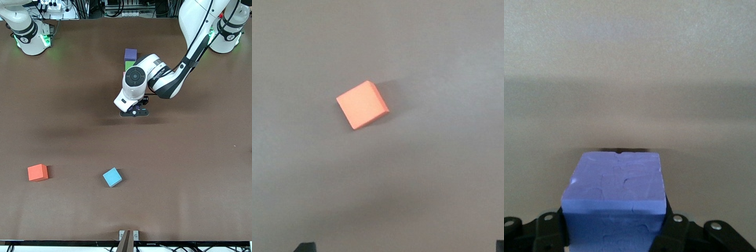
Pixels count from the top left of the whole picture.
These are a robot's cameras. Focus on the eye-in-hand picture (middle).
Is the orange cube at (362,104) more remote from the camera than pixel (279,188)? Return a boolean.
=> false
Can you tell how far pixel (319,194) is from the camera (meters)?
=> ~0.60 m
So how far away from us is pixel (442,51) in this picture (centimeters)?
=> ~55 cm
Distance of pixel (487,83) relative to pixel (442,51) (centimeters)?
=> ~10 cm
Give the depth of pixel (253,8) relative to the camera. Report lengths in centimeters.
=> ~61 cm
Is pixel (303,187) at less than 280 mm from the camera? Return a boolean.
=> false
